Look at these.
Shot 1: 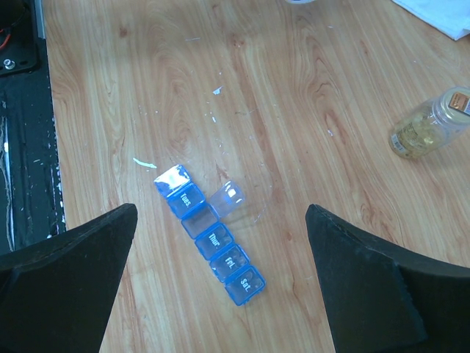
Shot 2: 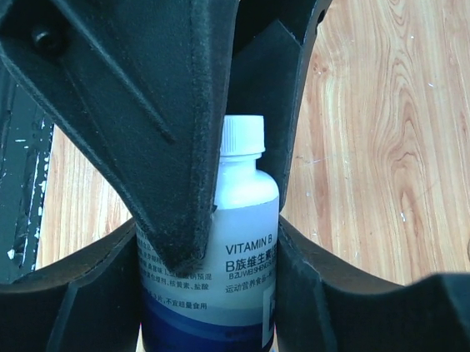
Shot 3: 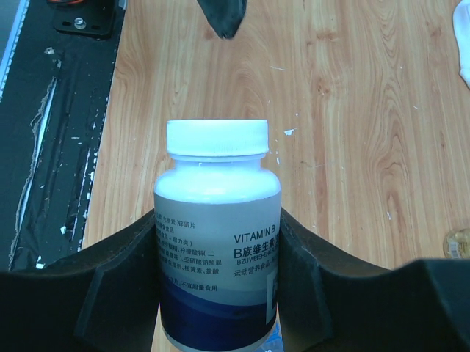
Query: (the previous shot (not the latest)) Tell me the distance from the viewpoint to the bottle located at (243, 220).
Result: 9.4 cm
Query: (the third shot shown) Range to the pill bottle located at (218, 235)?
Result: 9.3 cm
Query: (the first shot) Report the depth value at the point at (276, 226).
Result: 34.2 cm
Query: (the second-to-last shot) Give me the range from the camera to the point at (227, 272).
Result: 9.5 cm
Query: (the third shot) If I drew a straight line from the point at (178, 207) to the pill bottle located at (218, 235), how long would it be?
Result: 1.6 cm
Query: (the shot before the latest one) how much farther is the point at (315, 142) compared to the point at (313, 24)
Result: 22.5 cm
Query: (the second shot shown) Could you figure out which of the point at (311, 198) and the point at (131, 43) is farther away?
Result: the point at (311, 198)
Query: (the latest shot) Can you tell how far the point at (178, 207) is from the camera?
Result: 9.5 cm
